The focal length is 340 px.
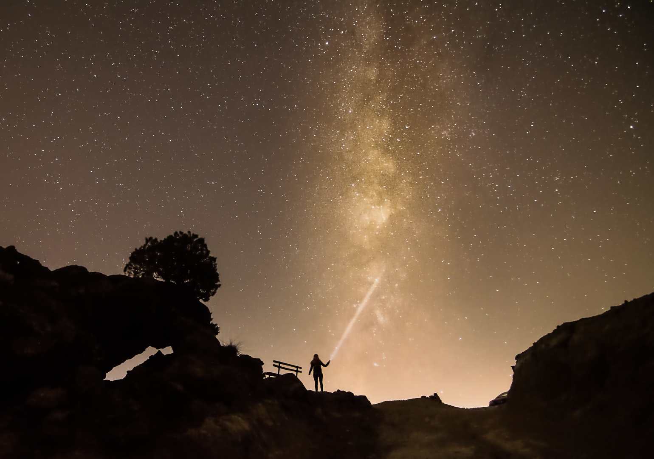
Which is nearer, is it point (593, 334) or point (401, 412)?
point (593, 334)

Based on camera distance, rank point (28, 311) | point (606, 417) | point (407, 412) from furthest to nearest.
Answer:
point (407, 412)
point (28, 311)
point (606, 417)

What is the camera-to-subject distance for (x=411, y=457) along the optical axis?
1416cm

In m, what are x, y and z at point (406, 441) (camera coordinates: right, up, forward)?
(3.80, -10.16, 16.27)

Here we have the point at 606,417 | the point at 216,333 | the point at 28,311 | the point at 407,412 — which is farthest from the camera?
the point at 216,333

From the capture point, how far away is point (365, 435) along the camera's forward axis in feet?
58.4

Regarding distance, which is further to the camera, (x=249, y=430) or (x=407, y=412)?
(x=407, y=412)

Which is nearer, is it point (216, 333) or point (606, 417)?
point (606, 417)

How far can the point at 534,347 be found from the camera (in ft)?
59.8

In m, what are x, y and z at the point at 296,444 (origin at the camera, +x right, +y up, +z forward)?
(-1.41, -9.98, 15.75)

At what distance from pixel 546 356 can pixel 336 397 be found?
1211cm

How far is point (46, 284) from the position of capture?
1669 centimetres

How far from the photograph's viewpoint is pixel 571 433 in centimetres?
1276

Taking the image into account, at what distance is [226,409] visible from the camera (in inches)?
630

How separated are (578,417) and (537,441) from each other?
6.46 feet

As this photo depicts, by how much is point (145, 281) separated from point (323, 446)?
1497cm

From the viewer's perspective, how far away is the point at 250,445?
14.2m

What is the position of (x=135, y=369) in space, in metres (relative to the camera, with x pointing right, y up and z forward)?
(-10.22, -7.44, 18.06)

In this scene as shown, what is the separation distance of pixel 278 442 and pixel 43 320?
11883 mm

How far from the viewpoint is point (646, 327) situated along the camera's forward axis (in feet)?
42.1

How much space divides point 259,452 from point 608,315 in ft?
53.1

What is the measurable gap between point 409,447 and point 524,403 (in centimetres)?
630

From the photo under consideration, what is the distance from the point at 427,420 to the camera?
60.3ft
